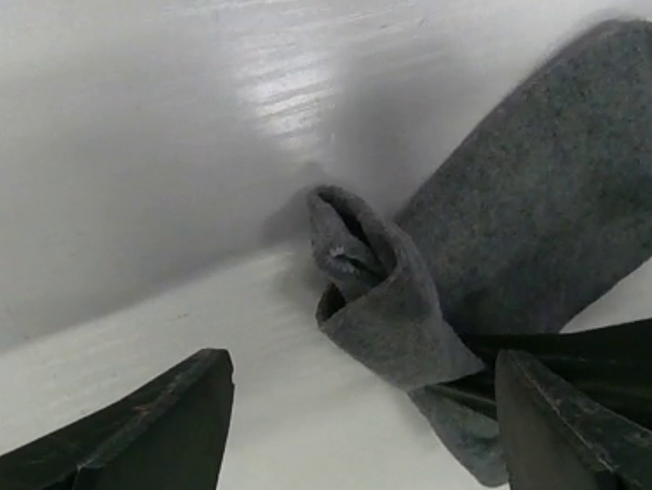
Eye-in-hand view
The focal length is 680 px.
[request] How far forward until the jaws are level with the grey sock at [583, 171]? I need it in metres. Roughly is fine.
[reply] About 0.08 metres, forward only.
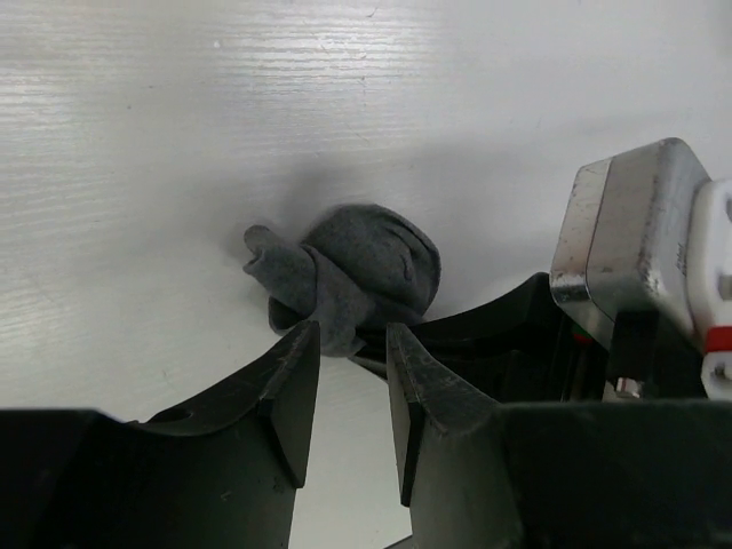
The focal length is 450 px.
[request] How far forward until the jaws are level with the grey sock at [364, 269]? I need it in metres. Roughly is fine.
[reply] About 0.06 metres, forward only.
